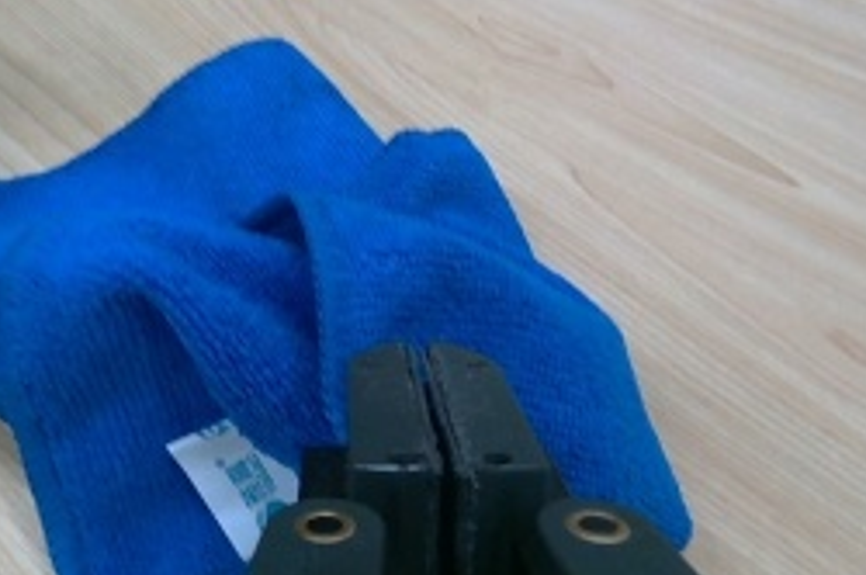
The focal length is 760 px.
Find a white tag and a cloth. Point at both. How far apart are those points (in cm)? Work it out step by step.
White tag: at (244, 483), depth ~ 15.6 cm
Cloth: at (147, 292), depth ~ 15.2 cm
Offset across the image ~ 4.4 cm
Depth offset = 15.6 - 15.2 = 0.4 cm
Distance = sqrt(offset across the image**2 + depth offset**2) = sqrt(4.4**2 + 0.4**2) = 4.4 cm
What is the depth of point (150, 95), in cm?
26.0
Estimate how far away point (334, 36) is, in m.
0.286
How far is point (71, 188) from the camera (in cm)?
22.0
